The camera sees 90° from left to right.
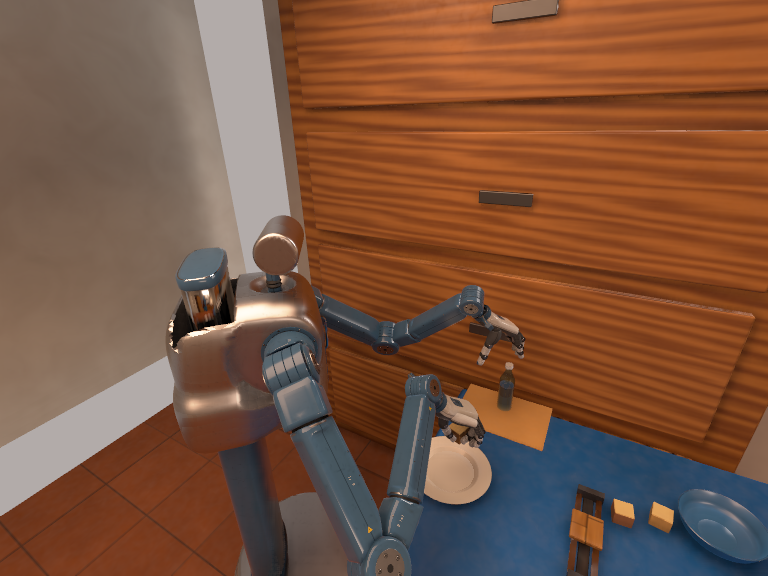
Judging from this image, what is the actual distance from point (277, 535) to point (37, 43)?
10.055ft

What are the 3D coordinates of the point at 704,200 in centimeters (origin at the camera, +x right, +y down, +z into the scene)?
(98.1, -26.8, 117.7)

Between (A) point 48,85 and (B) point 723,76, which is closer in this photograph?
(B) point 723,76

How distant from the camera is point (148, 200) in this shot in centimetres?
305.2

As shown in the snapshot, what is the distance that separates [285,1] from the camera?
1.631 m

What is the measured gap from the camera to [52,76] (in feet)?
7.901

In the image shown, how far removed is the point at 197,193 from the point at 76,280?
1.166 metres

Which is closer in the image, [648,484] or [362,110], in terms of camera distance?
[648,484]

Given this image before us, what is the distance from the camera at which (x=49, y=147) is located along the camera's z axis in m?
2.459

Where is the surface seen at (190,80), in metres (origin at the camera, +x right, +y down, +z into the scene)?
(-1.595, -1.710, 3.169)

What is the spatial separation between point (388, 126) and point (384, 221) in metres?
0.404

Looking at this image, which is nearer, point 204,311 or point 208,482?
point 204,311

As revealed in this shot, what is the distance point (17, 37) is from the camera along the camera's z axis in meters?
2.241

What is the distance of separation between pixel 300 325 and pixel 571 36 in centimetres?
119.6

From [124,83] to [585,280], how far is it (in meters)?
3.264

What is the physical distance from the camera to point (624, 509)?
115.1 cm

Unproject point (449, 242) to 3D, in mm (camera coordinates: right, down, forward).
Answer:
(281, -195, 1650)

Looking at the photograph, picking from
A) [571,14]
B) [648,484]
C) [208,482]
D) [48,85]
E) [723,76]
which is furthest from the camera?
[48,85]

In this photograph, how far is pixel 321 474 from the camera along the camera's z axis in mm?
838

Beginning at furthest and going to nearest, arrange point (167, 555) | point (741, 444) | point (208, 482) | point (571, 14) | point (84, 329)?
point (84, 329) > point (208, 482) > point (167, 555) > point (741, 444) > point (571, 14)

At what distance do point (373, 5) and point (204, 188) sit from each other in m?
2.566

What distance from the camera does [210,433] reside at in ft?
3.326

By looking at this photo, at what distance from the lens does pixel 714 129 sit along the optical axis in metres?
1.124
